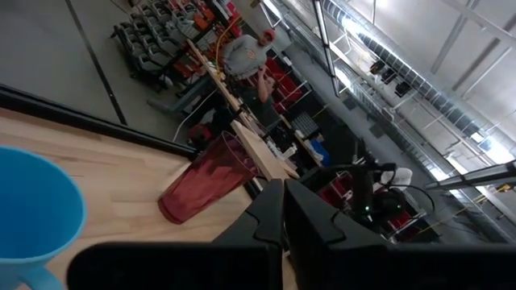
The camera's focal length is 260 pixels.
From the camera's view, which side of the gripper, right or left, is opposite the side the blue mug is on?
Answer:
right
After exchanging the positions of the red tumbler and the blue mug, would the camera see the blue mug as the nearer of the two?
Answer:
no
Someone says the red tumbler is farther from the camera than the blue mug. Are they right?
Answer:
yes
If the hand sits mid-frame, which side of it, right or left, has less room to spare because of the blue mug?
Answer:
left
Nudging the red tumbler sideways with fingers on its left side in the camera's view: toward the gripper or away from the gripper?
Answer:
toward the gripper
